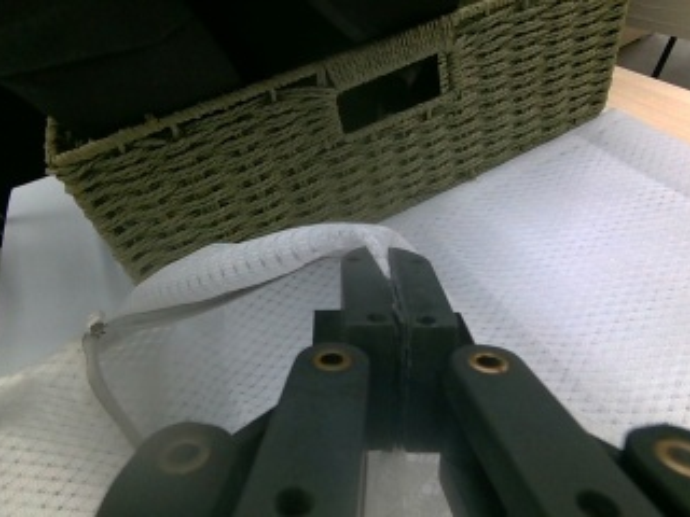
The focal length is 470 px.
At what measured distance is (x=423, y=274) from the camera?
10.3 cm

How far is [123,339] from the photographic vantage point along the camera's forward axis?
10.16 inches

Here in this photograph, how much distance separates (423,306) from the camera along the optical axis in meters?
0.09

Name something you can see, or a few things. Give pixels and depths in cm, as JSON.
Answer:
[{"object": "basket", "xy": [315, 162], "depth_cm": 28.7}]

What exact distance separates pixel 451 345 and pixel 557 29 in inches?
12.36

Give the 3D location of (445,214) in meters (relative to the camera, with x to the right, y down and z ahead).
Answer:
(0.070, -0.031, 0.330)

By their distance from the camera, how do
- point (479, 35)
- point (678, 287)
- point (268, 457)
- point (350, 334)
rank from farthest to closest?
point (479, 35)
point (678, 287)
point (350, 334)
point (268, 457)

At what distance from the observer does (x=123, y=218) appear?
0.829 ft

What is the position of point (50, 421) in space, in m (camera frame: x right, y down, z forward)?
(-0.147, 0.081, 0.230)

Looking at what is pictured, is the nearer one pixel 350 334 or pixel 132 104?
pixel 350 334

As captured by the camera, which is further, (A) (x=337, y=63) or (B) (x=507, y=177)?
(B) (x=507, y=177)

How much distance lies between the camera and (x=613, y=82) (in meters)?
0.45

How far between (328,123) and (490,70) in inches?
4.66

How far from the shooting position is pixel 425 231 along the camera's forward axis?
32.1 centimetres

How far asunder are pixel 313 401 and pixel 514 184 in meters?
0.32

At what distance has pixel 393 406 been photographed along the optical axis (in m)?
0.08

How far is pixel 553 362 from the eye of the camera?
0.780 feet

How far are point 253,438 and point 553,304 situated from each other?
0.783 ft
